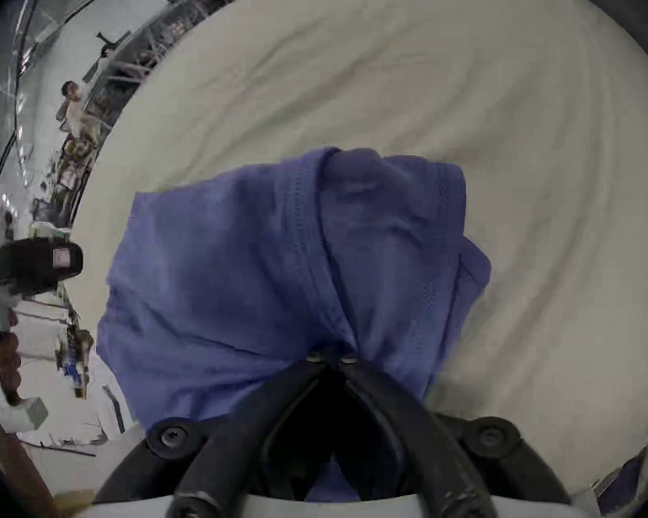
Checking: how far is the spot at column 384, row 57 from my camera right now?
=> The camera is 5.5 inches from the spot at column 384, row 57.
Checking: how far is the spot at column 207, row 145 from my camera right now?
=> The camera is 7.6 inches from the spot at column 207, row 145.
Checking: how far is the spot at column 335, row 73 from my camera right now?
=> The camera is 6.0 inches from the spot at column 335, row 73.
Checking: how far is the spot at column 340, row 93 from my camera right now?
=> The camera is 5.7 inches from the spot at column 340, row 93.
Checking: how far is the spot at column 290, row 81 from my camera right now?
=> The camera is 6.7 inches from the spot at column 290, row 81.
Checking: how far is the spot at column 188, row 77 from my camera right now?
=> The camera is 11.8 inches from the spot at column 188, row 77.
